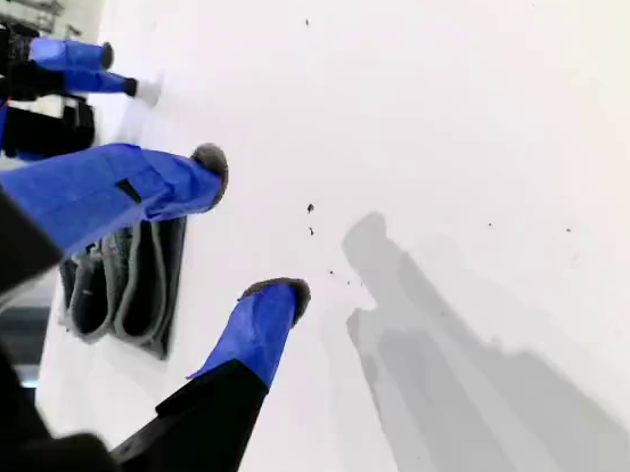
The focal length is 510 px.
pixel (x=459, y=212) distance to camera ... 13.4 cm.
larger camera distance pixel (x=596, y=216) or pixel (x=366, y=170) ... Pixel (x=366, y=170).
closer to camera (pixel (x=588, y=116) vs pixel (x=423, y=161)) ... Pixel (x=588, y=116).
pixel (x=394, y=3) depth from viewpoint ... 16.4 cm.
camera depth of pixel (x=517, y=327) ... 11.7 cm.
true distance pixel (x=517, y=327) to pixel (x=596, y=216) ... 3.0 cm.
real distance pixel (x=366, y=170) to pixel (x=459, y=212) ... 4.0 cm.
